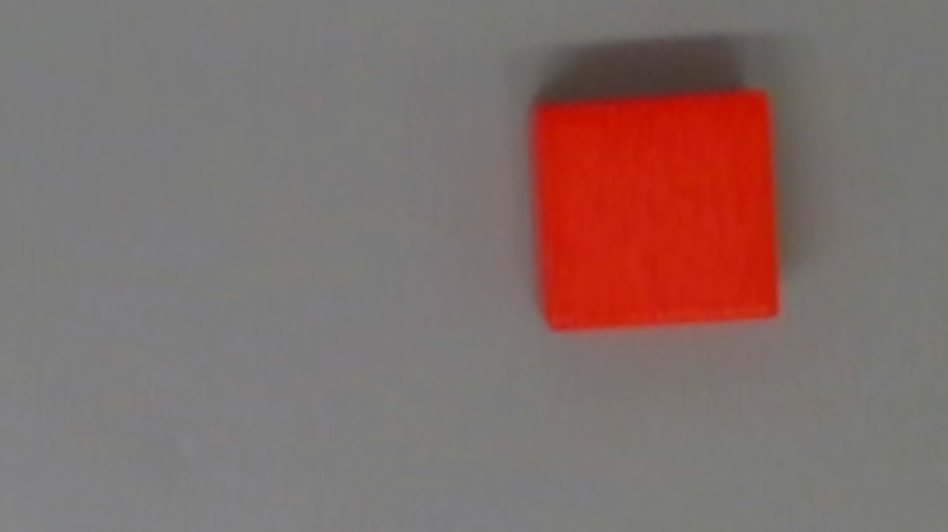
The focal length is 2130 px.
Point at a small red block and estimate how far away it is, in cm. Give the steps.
Position in the image: (655, 204)
Edges: (536, 218), (769, 203)
Size in the image = sqrt((769 - 536)**2 + (218 - 203)**2) = 233 px
Physical size ~ 4.5 cm
Depth = focal length * physical size / size in the image = 2130 * 4.5 / 233 = 41.1 cm
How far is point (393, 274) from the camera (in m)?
0.434
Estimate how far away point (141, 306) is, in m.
0.436
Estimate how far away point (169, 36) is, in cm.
43.3
